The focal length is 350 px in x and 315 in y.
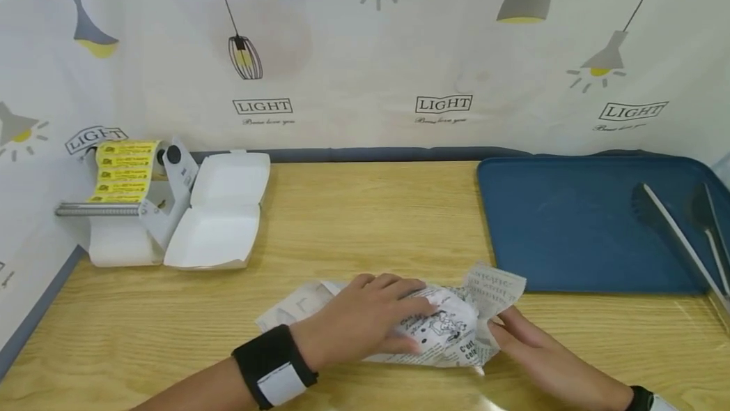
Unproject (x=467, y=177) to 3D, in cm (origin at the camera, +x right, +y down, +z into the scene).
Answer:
(17.9, -5.4, 60.9)

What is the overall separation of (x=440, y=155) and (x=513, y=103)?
0.525 ft

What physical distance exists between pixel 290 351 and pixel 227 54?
1.436 feet

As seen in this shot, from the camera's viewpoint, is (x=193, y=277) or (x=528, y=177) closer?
(x=193, y=277)

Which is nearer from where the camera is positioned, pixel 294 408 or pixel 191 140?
pixel 294 408

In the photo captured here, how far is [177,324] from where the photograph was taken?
472mm

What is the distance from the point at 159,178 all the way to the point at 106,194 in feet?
0.232

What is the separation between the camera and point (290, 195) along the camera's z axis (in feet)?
1.982

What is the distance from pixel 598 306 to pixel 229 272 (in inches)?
20.12

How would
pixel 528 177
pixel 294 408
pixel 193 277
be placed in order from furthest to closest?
1. pixel 528 177
2. pixel 193 277
3. pixel 294 408

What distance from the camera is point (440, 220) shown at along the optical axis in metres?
0.555

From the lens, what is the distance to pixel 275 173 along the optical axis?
2.104 ft

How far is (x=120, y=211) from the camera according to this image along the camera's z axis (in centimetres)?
47.8

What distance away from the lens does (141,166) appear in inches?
19.87

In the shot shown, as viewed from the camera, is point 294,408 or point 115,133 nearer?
point 294,408

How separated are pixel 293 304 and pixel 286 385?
0.587 feet

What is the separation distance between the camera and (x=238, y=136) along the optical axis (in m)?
0.613

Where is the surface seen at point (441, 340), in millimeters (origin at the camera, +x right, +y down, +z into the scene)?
(85, 166, 392)

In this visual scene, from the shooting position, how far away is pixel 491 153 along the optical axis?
0.644 metres

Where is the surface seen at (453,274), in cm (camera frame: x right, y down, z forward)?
(12.4, 10.7, 49.3)

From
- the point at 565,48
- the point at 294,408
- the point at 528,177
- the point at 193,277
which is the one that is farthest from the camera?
the point at 528,177

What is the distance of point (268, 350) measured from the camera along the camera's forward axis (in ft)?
1.035

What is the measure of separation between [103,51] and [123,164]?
0.545 ft
